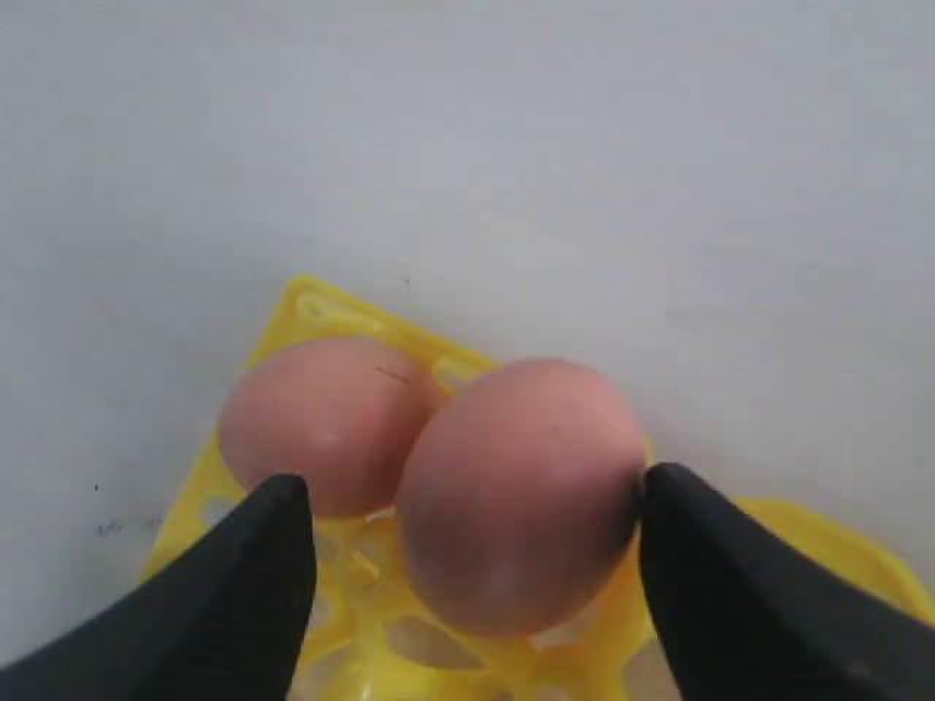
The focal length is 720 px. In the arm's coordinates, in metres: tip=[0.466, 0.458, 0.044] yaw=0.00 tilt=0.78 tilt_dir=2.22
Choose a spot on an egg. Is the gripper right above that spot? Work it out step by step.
Egg: at (519, 498)
Going straight down, the gripper lands at: (474, 523)
Gap right in the image: about 0.009 m
Gap up in the image: about 0.005 m
Image right, in the arm's axes = (cos(yaw), sin(yaw)) = (cos(0.00), sin(0.00)) = (1.000, 0.000)
Image up, in the arm's axes = (-sin(yaw), cos(yaw)) = (0.000, 1.000)
Move = gap right * image right + gap up * image up = 0.009 * (1.000, 0.000) + 0.005 * (0.000, 1.000) = (0.009, 0.005) m
New position = tip + move = (0.466, 0.458) + (0.009, 0.005) = (0.475, 0.463) m
Distance to move = sqrt(0.009^2 + 0.005^2) = 0.010 m
Lined up (within 0.02 m)? 0.010 < 0.02, so yes
